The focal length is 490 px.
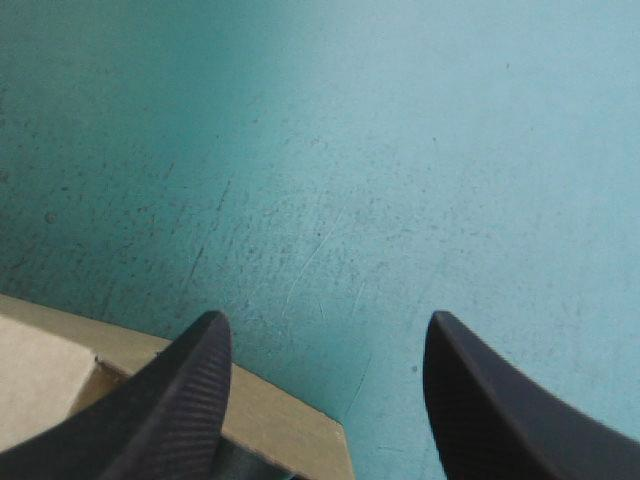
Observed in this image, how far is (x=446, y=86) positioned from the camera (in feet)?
1.310

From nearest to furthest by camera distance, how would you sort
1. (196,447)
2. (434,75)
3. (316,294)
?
(196,447), (316,294), (434,75)

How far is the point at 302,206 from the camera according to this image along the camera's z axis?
1.246ft

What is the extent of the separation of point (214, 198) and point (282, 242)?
2.51 inches

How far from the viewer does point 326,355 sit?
354 millimetres

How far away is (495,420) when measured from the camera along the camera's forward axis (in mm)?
77

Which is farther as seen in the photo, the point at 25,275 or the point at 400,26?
the point at 400,26

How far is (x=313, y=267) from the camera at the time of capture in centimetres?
36.9

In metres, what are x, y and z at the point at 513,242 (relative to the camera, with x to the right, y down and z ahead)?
(0.145, 0.019, 0.369)

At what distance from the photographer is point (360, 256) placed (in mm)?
370

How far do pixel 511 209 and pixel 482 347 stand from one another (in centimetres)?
30.0

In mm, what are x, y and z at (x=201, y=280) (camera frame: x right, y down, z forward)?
(-87, 47, 368)

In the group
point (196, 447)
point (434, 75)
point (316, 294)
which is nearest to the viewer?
point (196, 447)

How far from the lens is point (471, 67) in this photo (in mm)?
403

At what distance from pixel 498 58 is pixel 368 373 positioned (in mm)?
269

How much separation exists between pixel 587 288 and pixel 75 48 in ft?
1.457

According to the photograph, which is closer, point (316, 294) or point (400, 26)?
point (316, 294)

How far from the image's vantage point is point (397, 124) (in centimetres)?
39.3

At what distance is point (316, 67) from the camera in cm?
40.5

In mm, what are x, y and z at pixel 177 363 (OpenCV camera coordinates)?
(-26, 27, 92)

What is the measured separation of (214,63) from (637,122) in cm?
34.0

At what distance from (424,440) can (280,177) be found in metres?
0.215

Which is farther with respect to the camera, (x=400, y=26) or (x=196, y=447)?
(x=400, y=26)
